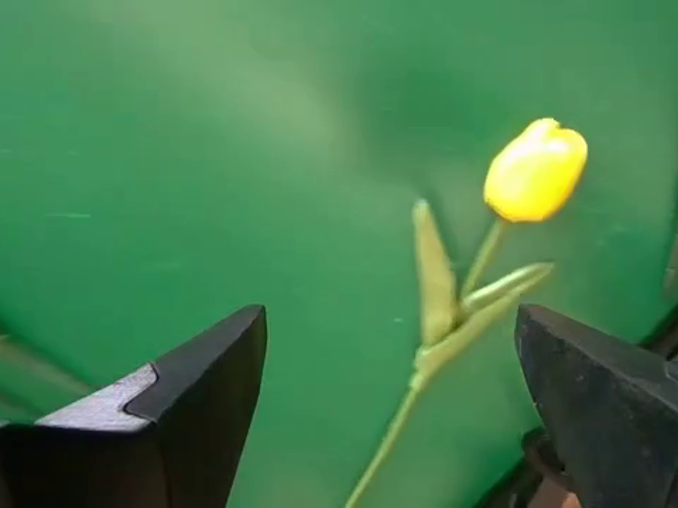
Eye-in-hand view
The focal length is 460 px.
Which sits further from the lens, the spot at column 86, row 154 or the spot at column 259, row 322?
The spot at column 86, row 154.
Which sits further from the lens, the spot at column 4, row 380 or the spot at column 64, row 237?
The spot at column 4, row 380.
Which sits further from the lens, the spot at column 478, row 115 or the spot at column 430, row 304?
The spot at column 430, row 304.
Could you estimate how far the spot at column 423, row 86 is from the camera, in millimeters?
220 mm.
